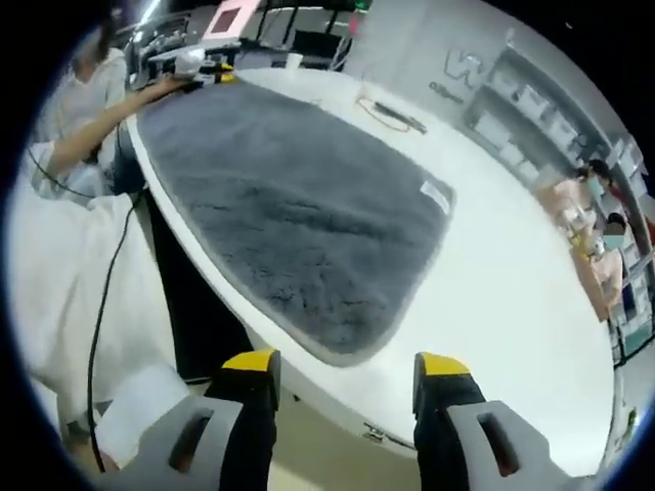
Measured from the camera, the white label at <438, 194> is 28cm away.
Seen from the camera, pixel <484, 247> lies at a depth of 26cm.
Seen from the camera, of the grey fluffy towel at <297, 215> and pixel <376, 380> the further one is the grey fluffy towel at <297, 215>.
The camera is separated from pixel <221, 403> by 5cm.
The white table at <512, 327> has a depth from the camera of 19cm.
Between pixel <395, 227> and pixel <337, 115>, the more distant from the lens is pixel <337, 115>.
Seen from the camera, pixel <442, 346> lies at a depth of 15cm.
